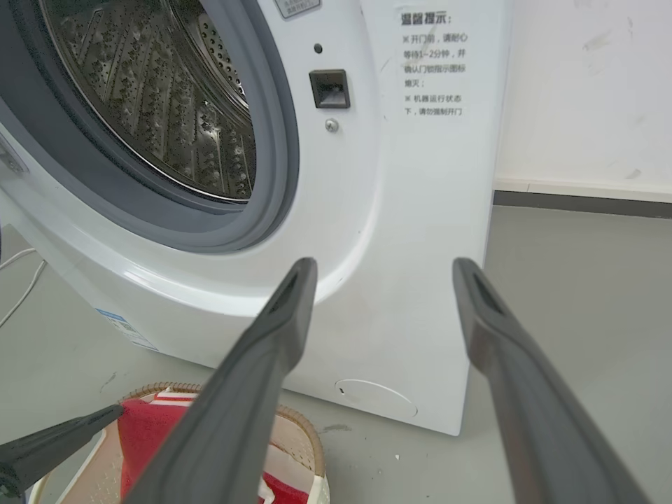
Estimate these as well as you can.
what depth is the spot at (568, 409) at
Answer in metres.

I'd say 0.058 metres.

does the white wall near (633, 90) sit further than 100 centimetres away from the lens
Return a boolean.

False

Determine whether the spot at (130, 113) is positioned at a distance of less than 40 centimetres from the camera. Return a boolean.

False

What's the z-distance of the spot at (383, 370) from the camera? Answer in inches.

It's roughly 15.4 inches from the lens.

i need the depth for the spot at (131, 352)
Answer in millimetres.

Somewhere near 735 millimetres.

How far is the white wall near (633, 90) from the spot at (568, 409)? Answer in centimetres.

Roughly 80.7 centimetres.

